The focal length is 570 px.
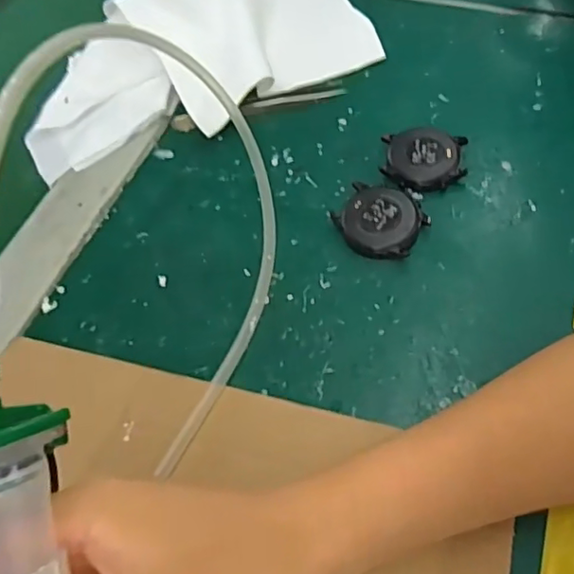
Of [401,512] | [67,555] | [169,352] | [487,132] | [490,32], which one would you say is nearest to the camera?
[67,555]

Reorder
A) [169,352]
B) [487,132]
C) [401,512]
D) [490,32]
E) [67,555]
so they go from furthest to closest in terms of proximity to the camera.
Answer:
[490,32], [487,132], [169,352], [401,512], [67,555]

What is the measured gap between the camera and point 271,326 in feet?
1.035

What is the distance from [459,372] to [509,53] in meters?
0.240

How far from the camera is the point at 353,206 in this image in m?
0.328

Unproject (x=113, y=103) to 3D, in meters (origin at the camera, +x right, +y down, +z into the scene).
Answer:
(-0.116, -0.127, 0.404)

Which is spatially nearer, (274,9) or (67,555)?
(67,555)

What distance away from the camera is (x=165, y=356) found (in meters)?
0.317

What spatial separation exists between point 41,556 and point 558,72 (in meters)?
0.380

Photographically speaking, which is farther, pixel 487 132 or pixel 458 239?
pixel 487 132

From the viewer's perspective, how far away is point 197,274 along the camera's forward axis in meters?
0.340

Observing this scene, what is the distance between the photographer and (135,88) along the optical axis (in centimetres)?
40.2

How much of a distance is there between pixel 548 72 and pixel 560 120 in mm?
44

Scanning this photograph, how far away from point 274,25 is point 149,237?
0.181m

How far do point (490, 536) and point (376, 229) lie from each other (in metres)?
0.160

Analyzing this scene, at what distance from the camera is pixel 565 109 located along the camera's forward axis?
346 mm

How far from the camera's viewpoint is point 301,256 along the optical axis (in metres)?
0.332

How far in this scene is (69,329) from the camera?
1.107 ft

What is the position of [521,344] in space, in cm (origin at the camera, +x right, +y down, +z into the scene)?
(11.9, 2.9, 28.2)

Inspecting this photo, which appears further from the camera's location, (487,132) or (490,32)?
(490,32)

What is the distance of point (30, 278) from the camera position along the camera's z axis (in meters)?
0.353

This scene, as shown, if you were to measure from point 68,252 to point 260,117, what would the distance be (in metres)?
0.143

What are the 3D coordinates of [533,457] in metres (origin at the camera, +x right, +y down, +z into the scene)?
(0.090, 0.062, 0.205)
